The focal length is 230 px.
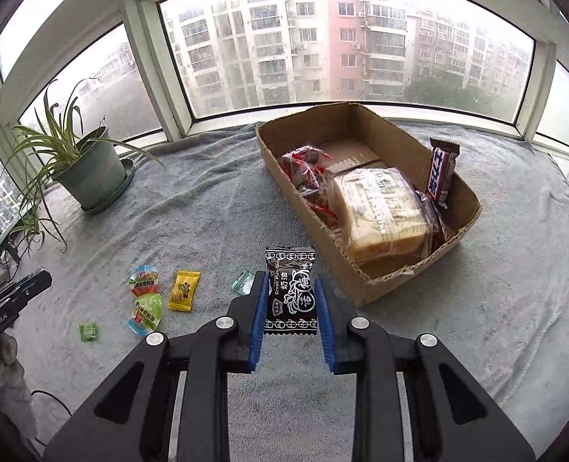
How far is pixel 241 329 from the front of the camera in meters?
0.08

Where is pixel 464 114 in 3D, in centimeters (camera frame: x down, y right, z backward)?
(-26.6, 41.8, -35.8)

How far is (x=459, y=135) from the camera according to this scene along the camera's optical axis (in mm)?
339

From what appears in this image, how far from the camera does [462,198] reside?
0.20 m

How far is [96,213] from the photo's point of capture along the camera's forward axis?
1.087 ft

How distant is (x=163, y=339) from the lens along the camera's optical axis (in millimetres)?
66

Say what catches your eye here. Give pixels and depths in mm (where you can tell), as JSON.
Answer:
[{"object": "black cream-plum candy packet", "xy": [290, 291], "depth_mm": 116}, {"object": "grey blanket", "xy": [198, 209], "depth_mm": 297}, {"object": "wrapped bread loaf", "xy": [381, 206], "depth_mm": 204}, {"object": "cardboard box", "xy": [366, 288], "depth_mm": 155}, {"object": "red-print clear bag", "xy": [306, 176]}, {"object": "chocolate bar", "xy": [443, 168], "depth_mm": 196}]

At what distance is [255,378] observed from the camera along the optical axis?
0.17 meters

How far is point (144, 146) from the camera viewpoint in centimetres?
42.5

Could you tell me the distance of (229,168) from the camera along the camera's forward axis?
337mm

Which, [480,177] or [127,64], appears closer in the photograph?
[480,177]

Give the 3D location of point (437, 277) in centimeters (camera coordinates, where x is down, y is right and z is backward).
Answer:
(5.0, 15.9, -19.8)

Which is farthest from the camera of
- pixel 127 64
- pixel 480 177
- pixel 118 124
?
pixel 118 124

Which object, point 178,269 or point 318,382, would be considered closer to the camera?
point 318,382

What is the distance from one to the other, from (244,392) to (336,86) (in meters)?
0.48

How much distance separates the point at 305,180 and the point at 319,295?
165 mm

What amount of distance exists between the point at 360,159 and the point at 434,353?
29.8 cm

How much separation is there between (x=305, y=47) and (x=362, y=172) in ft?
0.88
